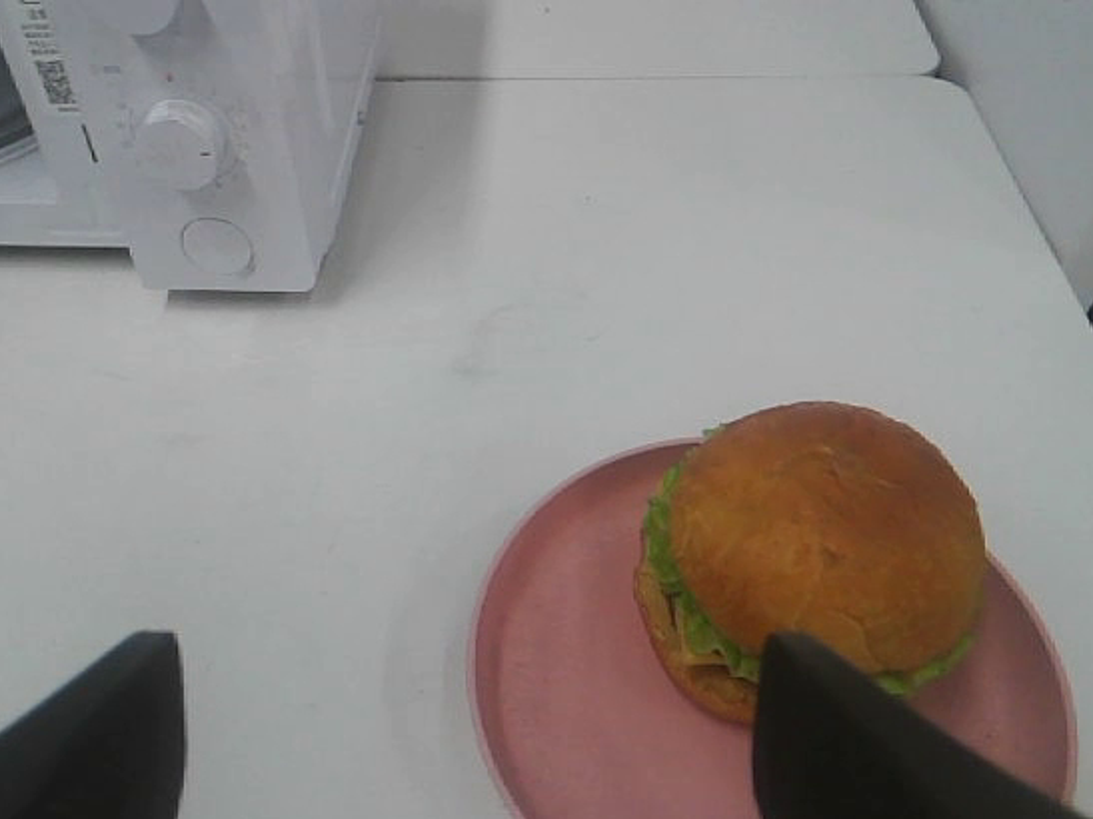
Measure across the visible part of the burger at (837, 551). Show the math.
Physical span ~ 11.5 cm
Endpoints: (638, 587), (979, 526)
Apparent span = sqrt((979 - 638)**2 + (587 - 526)**2) = 346 px
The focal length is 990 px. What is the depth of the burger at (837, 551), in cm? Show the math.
Distance from the camera = focal length * physical span / apparent span = 990 * 11.5 / 346 = 32.9 cm
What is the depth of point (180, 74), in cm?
43.8
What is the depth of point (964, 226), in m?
0.573
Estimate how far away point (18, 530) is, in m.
0.448
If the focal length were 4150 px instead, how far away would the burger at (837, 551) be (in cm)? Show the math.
Distance from the camera = focal length * physical span / apparent span = 4150 * 11.5 / 346 = 137.9 cm
